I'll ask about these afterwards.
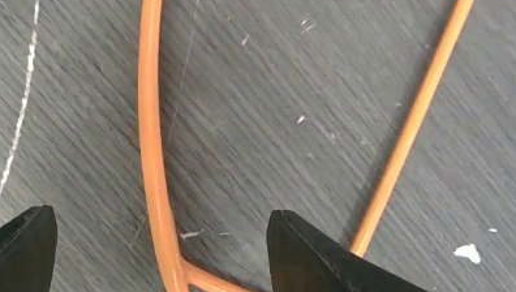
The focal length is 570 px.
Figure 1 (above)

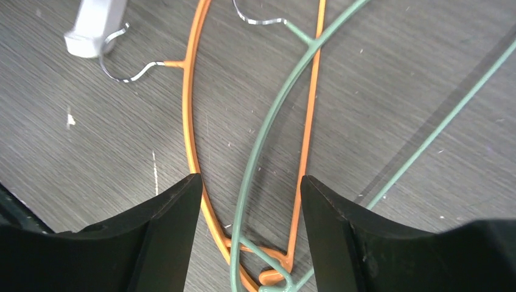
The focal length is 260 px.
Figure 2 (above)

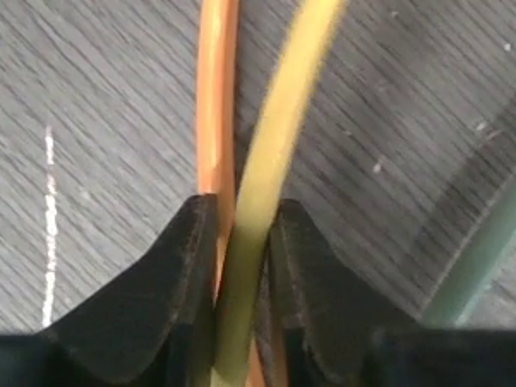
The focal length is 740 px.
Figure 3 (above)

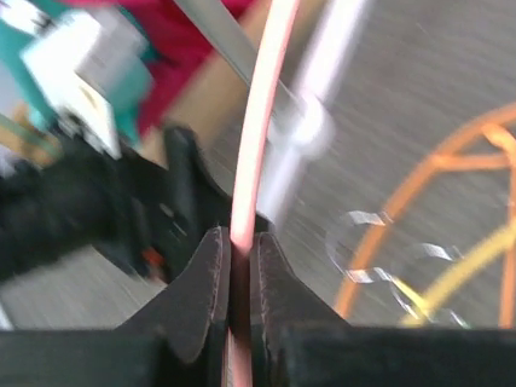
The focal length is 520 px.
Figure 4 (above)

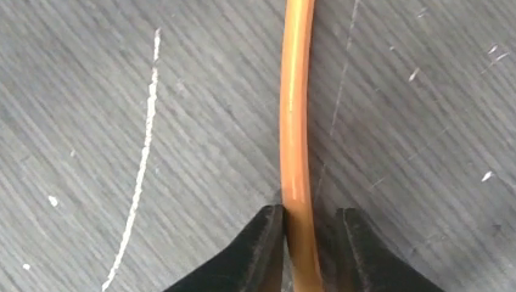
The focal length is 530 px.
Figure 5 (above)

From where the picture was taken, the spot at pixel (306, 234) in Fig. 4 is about 17 inches away.
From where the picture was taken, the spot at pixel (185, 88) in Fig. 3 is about 6 inches away.
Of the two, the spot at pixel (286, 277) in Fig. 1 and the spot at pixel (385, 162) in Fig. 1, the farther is the spot at pixel (385, 162) in Fig. 1.
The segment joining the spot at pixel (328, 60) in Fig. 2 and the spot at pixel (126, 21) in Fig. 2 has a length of 8 inches.
